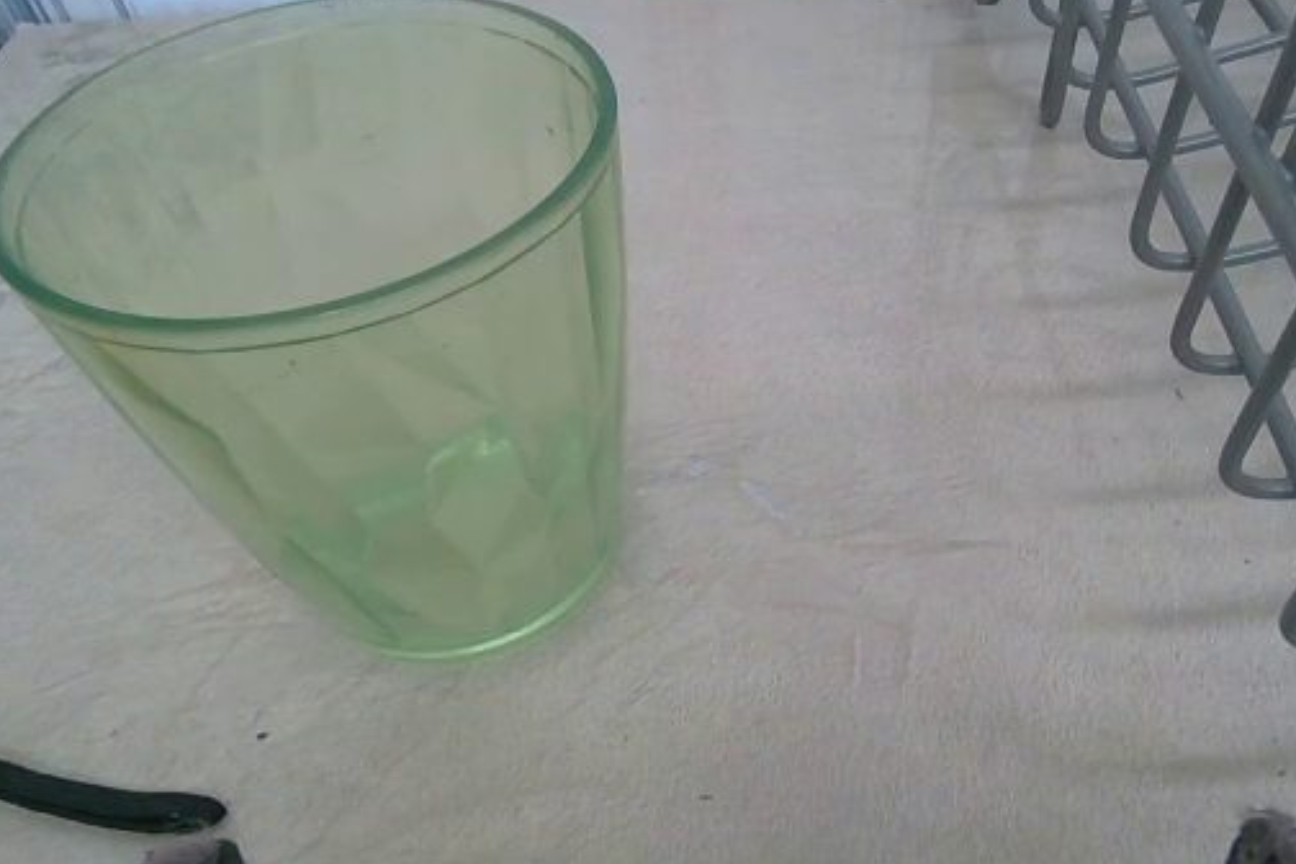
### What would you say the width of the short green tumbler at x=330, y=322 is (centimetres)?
The short green tumbler at x=330, y=322: about 7.3 centimetres.

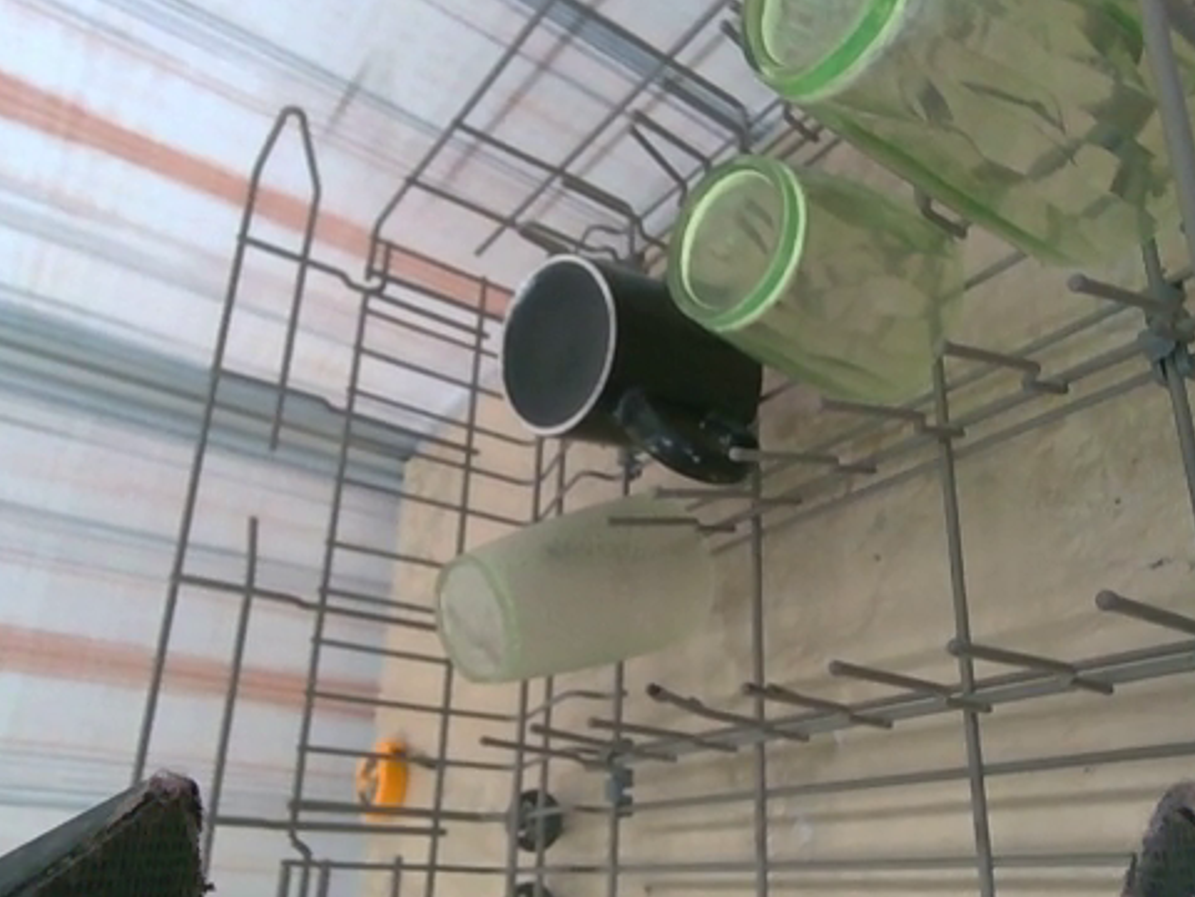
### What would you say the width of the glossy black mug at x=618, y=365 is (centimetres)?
The glossy black mug at x=618, y=365: about 7.5 centimetres.

